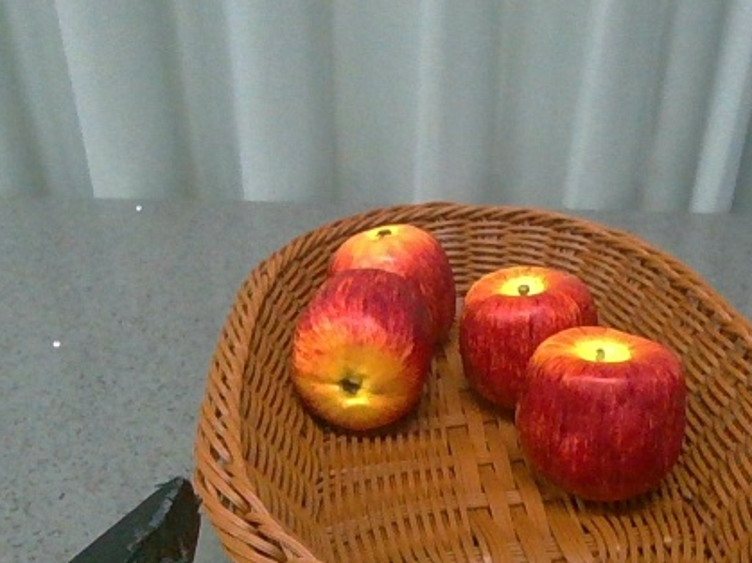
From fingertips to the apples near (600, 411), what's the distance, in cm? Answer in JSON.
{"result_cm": 18.2}
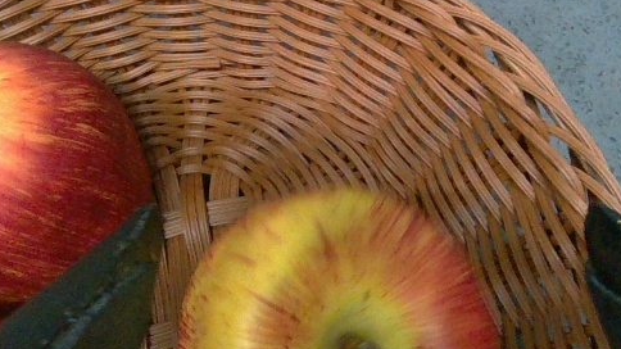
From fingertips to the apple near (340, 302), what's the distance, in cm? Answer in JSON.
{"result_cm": 1.8}
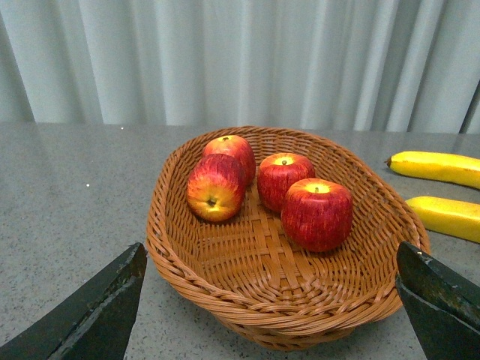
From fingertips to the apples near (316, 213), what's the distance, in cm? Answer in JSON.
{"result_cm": 18.0}
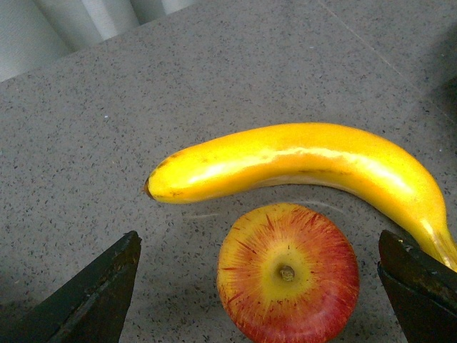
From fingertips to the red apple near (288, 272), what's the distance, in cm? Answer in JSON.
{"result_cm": 3.4}
